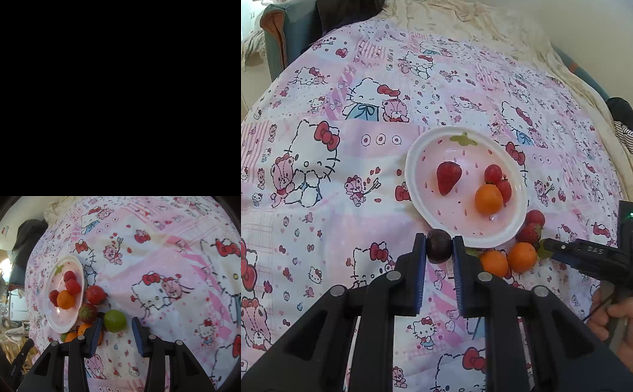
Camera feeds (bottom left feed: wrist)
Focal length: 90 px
Depth-wise, of the plate located at column 49, row 317 and the tomato located at column 95, row 294, the nearer is the tomato.
Depth-wise, of the small green fruit located at column 63, row 337 and the strawberry located at column 87, row 315, the nearer is the strawberry.
From the image, the width of the tomato located at column 95, row 294 is estimated at 3.2 cm.
